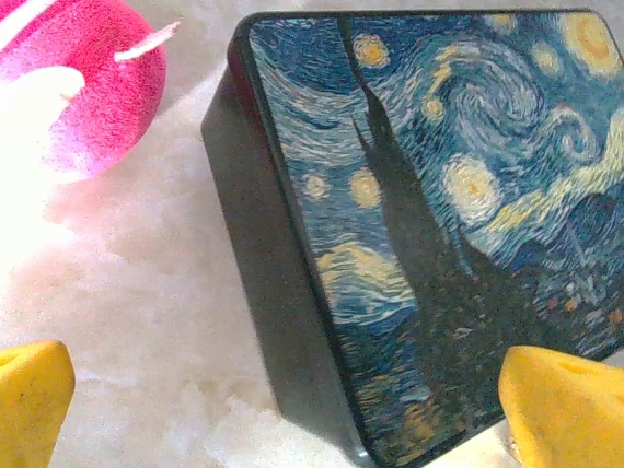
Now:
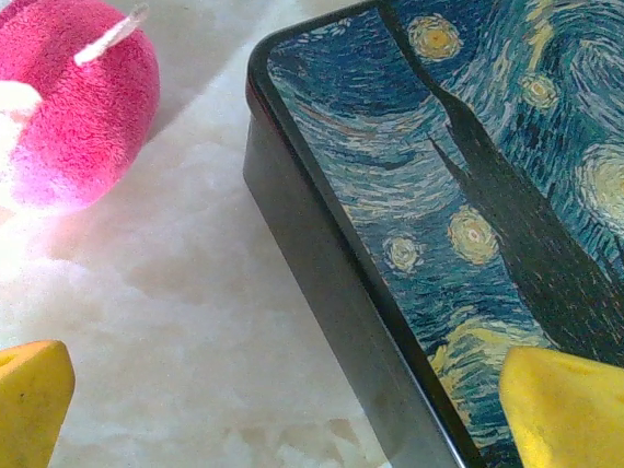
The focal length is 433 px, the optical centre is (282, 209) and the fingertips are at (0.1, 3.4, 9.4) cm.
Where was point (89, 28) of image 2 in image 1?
[125, 31]
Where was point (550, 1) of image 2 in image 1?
[453, 52]
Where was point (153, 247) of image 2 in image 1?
[135, 221]
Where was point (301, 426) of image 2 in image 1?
[246, 382]
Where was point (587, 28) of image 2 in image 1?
[473, 77]
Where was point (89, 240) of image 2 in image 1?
[78, 208]
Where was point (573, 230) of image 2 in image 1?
[431, 204]
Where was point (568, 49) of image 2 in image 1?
[457, 87]
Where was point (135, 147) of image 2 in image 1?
[141, 134]
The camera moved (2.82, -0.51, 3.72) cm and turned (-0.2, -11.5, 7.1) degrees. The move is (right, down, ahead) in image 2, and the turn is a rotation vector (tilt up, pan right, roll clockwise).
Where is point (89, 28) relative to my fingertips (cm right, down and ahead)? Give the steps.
Same point in image 1: (125, 31)
Lens distortion: small
Corrected for the turn = (125, 31) rotated by (0.2, 11.5, -7.1) degrees = (198, 53)
Shift in x = 198 − 89 = 109 px
Pixels from centre = 198 − 282 = -84 px
Depth = (focal length × move right − pixels from centre × move ahead) / shift = (433 × 2.82 − (-84) × 3.72) / 109 = (1221.06 − (-312.48)) / 109 = 1533.54 / 109 = 14.1 cm
Right of the camera = (x − centre x) × depth / focal length = (89 − 282) × 14.1 / 433 = -6.3 cm
Down from the camera = (y − centre y) × depth / focal length = (28 − 209) × 14.1 / 433 = -5.9 cm
From the fingertips = (right, down, depth) − fingertips = (-6.3, -5.9, 14.1) − (0.1, 3.4, 9.4) = (-6.4, -9.3, 4.7) cm
Would the fingertips close on that exact spot? no
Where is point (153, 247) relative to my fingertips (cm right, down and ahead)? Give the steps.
Same point in image 1: (135, 221)
Lens distortion: small
Corrected for the turn = (135, 221) rotated by (0.2, 11.5, -7.1) degrees = (229, 231)
Shift in x = 229 − 153 = 76 px
Pixels from centre = 229 − 282 = -53 px
Depth = (focal length × move right − pixels from centre × move ahead) / shift = (433 × 2.82 − (-53) × 3.72) / 76 = (1221.06 − (-197.16)) / 76 = 1418.22 / 76 = 18.7 cm
Right of the camera = (x − centre x) × depth / focal length = (153 − 282) × 18.7 / 433 = -5.6 cm
Down from the camera = (y − centre y) × depth / focal length = (247 − 209) × 18.7 / 433 = 1.6 cm
From the fingertips = (right, down, depth) − fingertips = (-5.6, 1.6, 18.7) − (0.1, 3.4, 9.4) = (-5.7, -1.8, 9.3) cm
Would the fingertips close on that exact spot? no
